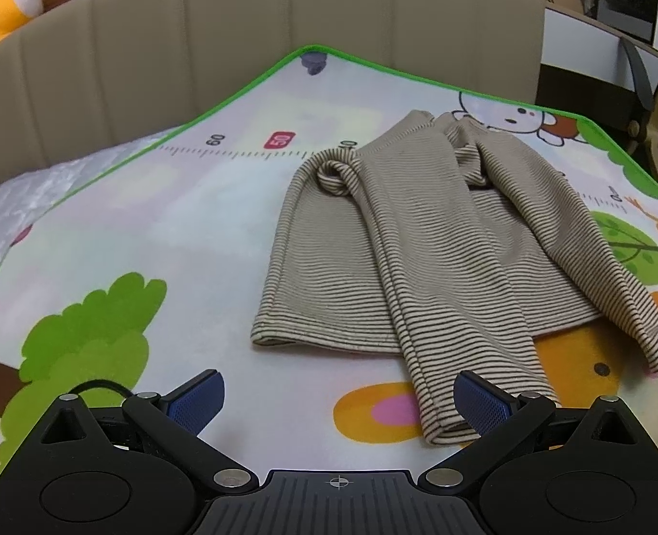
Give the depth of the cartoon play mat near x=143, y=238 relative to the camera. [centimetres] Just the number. 32.3
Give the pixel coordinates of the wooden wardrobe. not visible
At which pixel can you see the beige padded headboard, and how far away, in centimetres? x=239, y=41, 51.8cm
